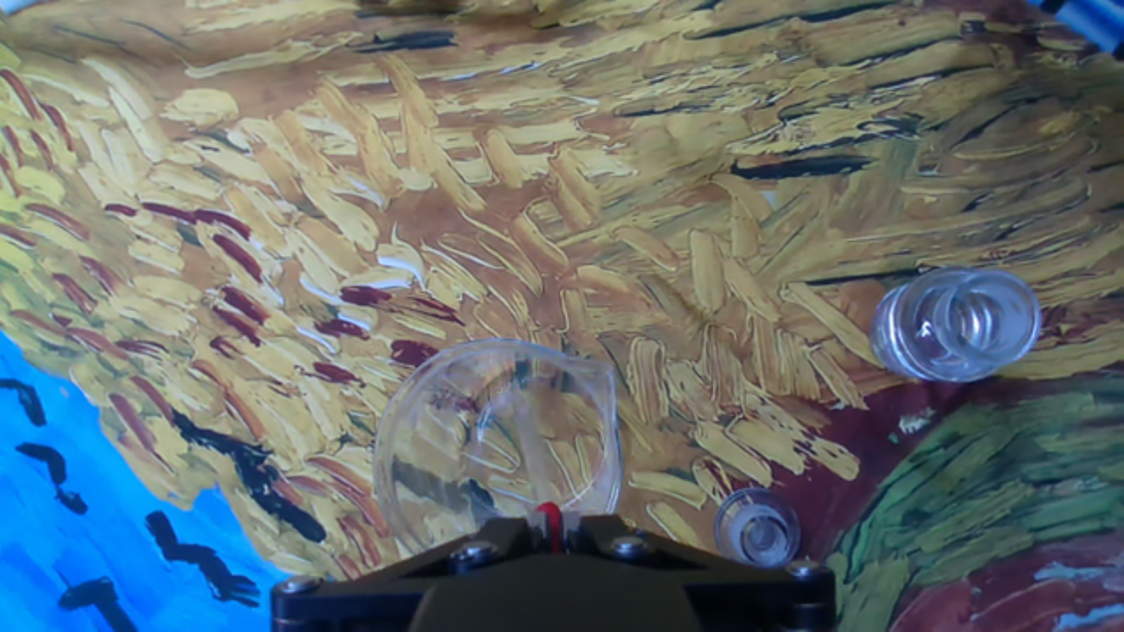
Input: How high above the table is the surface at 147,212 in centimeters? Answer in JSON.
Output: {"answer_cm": 0.0}
